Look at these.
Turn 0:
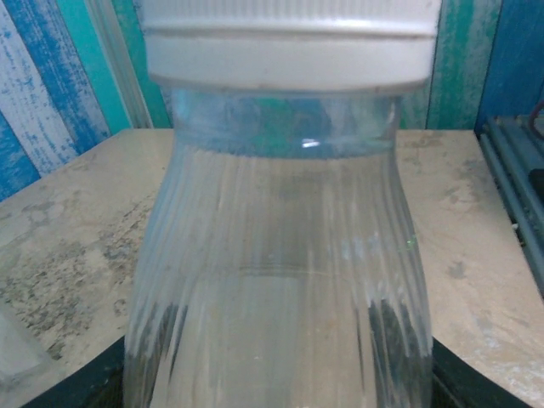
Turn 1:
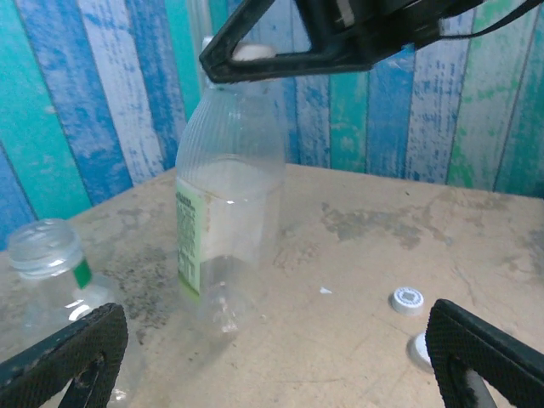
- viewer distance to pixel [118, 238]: 512 millimeters.
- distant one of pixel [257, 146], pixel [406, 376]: Pixel [406, 376].
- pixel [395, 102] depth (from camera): 633 millimeters.
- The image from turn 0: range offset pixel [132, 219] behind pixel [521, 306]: 176 millimeters.
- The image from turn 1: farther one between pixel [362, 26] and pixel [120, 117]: Pixel [120, 117].
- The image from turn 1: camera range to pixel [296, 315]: 349 millimeters.
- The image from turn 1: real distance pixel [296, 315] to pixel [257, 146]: 216 millimeters.
